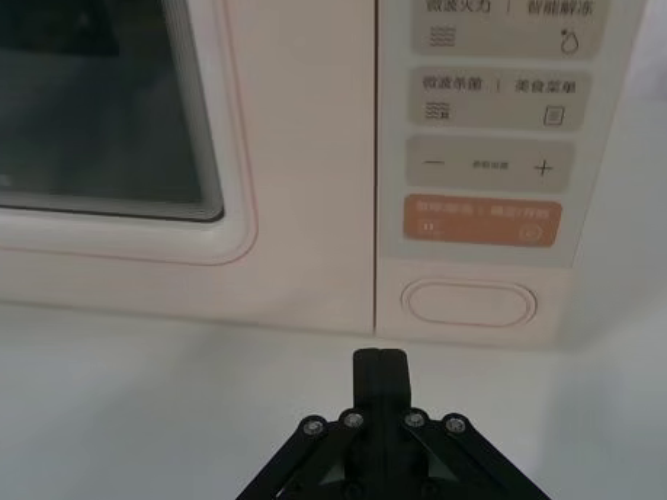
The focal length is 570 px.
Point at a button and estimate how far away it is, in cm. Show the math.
Location: (441, 301)
Edge pixels: (403, 299), (536, 309)
Apparent size = √((536 − 403)² + (309 − 299)²) = 133 px
Physical size ≈ 5.8 cm
Depth = focal length × physical size / apparent size = 570 × 5.8 / 133 = 24.9 cm
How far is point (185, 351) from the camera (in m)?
0.279
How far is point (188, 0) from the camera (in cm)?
18.9
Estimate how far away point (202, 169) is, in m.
0.231
